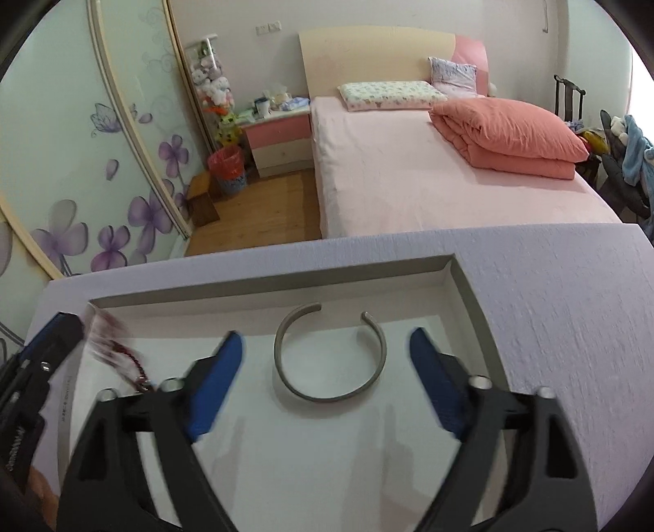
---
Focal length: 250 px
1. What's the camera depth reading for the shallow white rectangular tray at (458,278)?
0.16 m.
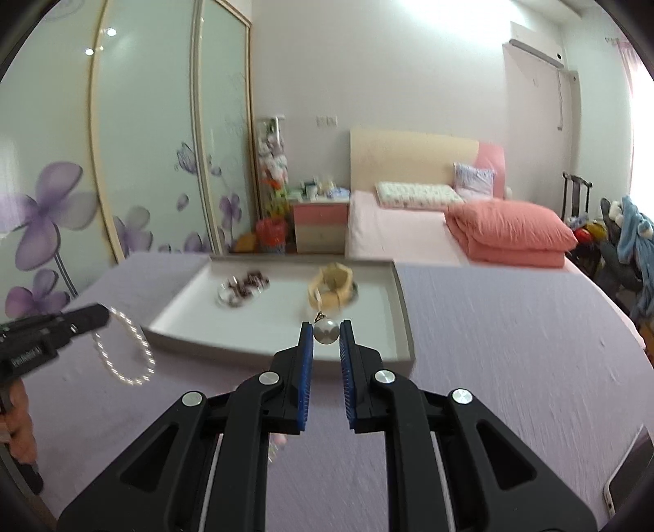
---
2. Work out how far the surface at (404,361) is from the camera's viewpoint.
0.22 m.
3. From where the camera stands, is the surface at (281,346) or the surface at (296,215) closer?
The surface at (281,346).
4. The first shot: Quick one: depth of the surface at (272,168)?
1.71 m.
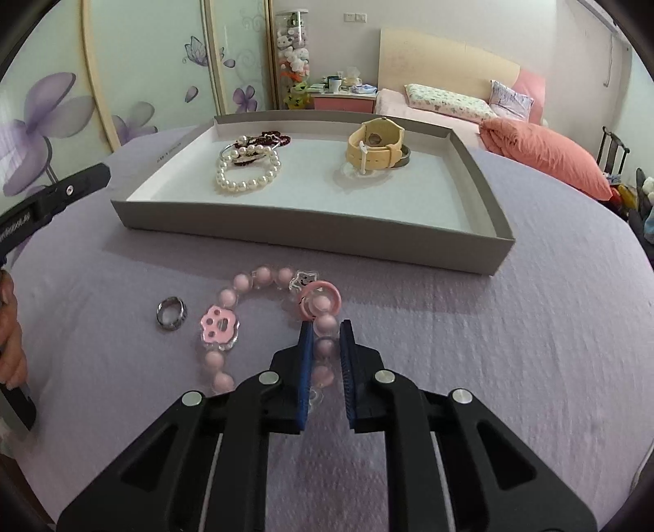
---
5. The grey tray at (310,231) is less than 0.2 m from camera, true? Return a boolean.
True
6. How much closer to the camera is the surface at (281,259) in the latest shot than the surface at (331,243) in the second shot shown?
1.93 m.
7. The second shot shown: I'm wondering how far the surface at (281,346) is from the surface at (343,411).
0.11 m.
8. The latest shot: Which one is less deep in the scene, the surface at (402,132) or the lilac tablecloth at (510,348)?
The lilac tablecloth at (510,348).
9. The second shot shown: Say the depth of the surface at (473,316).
0.31 m.
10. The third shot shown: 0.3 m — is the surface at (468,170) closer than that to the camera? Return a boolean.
True
